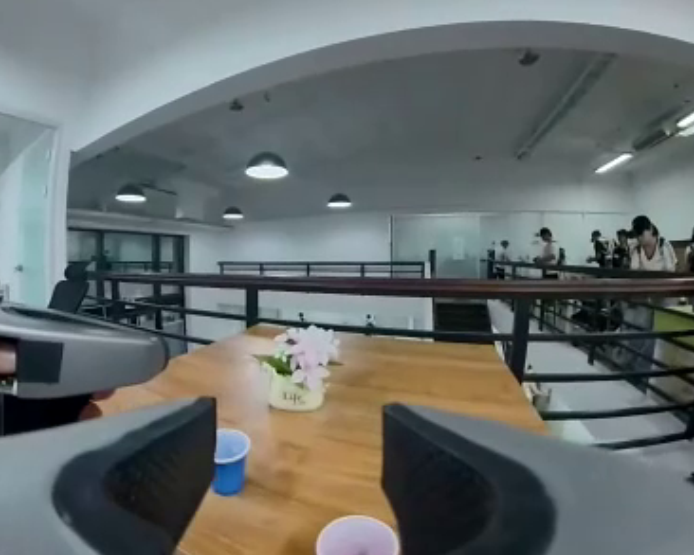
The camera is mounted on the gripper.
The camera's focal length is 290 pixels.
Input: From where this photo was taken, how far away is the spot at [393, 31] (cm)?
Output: 115.2 cm
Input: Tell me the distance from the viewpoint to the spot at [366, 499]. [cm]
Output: 36.5 cm
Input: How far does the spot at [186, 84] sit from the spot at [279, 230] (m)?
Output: 5.178 m
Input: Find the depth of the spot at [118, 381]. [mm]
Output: 108 mm
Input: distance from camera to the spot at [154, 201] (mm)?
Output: 4776 mm
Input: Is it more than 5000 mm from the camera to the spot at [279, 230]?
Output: yes
